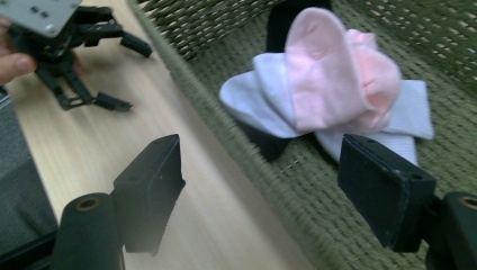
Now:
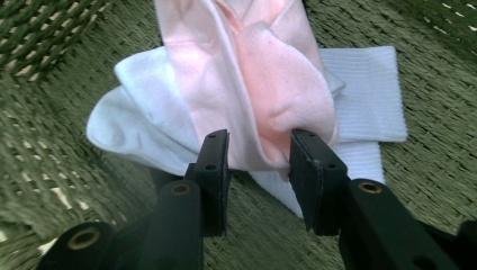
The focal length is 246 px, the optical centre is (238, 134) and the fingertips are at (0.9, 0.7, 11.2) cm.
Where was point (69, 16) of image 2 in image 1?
[211, 31]
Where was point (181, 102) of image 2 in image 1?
[287, 87]
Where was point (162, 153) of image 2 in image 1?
[262, 120]
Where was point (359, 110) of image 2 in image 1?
[400, 114]
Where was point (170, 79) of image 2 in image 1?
[282, 72]
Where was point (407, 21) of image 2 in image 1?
[433, 70]
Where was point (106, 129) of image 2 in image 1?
[229, 97]
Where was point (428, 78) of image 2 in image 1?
[447, 105]
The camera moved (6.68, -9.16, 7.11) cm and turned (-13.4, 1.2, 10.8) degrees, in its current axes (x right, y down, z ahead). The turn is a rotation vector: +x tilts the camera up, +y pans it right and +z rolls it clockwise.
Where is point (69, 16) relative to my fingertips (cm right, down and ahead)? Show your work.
Match in image 1: (211, 31)
Lens distortion: small
Corrected for the turn = (211, 31) rotated by (13.4, -1.2, -10.8) degrees = (174, -37)
Shift in x = 174 - 69 = 105 px
Pixels from centre = 174 - 238 = -64 px
Depth = (focal length * move right - pixels from centre * move ahead) / shift = (246 * 6.68 - (-64) * 7.11) / 105 = (1643.28 - (-455.04)) / 105 = 2098.32 / 105 = 20.0 cm
Right of the camera: about -13.9 cm
Down from the camera: about -9.8 cm
Offset = (right, down, depth) - fingertips = (-13.9, -9.8, 20.0) - (0.9, 0.7, 11.2) = (-14.8, -10.5, 8.8) cm
Would closing now pinch that exact spot? no
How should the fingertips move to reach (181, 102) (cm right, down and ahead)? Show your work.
Match in image 1: (287, 87)
Lens distortion: small
Corrected for the turn = (287, 87) rotated by (13.4, -1.2, -10.8) degrees = (269, 15)
Shift in x = 269 - 181 = 88 px
Pixels from centre = 269 - 238 = 31 px
Depth = (focal length * move right - pixels from centre * move ahead) / shift = (246 * 6.68 - 31 * 7.11) / 88 = (1643.28 - 220.41) / 88 = 1422.87 / 88 = 16.2 cm
Right of the camera = (x - centre x) * depth / focal length = (181 - 238) * 16.2 / 246 = -3.8 cm
Down from the camera = (y - centre y) * depth / focal length = (102 - 134) * 16.2 / 246 = -2.1 cm
Offset = (right, down, depth) - fingertips = (-3.8, -2.1, 16.2) - (0.9, 0.7, 11.2) = (-4.7, -2.8, 5.0) cm
Would closing now pinch that exact spot? no
